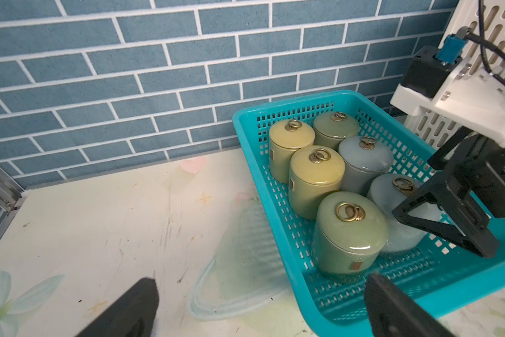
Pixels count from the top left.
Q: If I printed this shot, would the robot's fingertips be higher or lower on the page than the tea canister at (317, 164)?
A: Lower.
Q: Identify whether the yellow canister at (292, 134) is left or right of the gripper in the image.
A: Right.
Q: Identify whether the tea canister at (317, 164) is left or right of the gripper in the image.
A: Right.
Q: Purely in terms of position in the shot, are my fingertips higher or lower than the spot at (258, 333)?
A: Higher.
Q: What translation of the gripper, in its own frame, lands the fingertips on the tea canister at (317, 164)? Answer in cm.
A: Right: 8.1 cm, down: 6.9 cm, forward: 21.5 cm.
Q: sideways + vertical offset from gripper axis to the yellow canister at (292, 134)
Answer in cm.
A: Right: 5.4 cm, down: 5.4 cm.
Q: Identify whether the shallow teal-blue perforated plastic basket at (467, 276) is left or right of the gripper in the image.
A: Right.
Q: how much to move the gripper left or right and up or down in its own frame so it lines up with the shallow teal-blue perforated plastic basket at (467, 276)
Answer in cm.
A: Right: 19.4 cm, down: 10.0 cm.
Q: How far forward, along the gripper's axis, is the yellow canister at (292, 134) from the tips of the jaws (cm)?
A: 28.3 cm.
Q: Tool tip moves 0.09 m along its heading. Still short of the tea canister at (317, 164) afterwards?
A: Yes.
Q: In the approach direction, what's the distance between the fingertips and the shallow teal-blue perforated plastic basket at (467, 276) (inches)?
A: 2.8 in.
